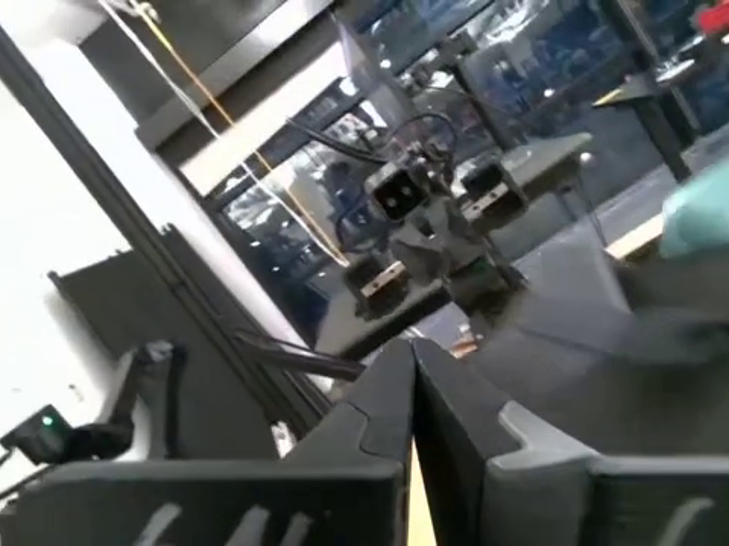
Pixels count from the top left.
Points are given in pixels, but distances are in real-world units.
> How far off is the point at (x=324, y=437) from the point at (x=143, y=134)? Roughly is fine.
The Euclidean distance from the point at (x=143, y=134) to the point at (x=324, y=437) measures 4.1 metres.
> Give me the depth of the point at (x=231, y=150). Roughly is fine.
The point at (x=231, y=150) has a depth from the camera of 3.7 metres.
> I'd like to know the distance between the point at (x=231, y=150) and the point at (x=609, y=176). Roughly is fine.
Straight-line distance, the point at (x=231, y=150) to the point at (x=609, y=176): 2.8 metres.
> Is the distance from the camera to the point at (x=324, y=437) greater than the distance to the point at (x=609, y=176)? Reply YES or NO.
NO
> What margin of depth does the point at (x=38, y=47) have over the point at (x=685, y=478)? Roughly is fine.
The extra depth of the point at (x=38, y=47) over the point at (x=685, y=478) is 3.3 metres.
> Give me the direct distance from the point at (x=38, y=47) to the point at (x=685, y=478). Roughly is fine.
The Euclidean distance from the point at (x=38, y=47) to the point at (x=685, y=478) measures 4.3 metres.
